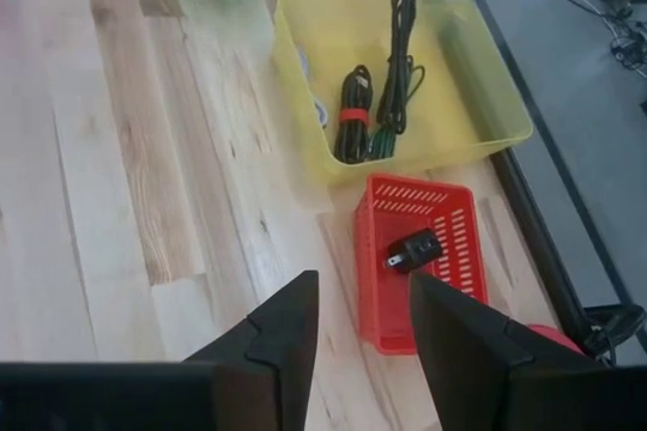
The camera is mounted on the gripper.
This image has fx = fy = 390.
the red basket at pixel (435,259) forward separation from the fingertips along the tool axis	263 mm.
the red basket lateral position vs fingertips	Right by 98 mm.
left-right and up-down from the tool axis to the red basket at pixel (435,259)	Right by 98 mm, then down by 123 mm.
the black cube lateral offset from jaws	Right by 65 mm.
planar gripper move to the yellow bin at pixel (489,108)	Right by 183 mm, then up by 16 mm.
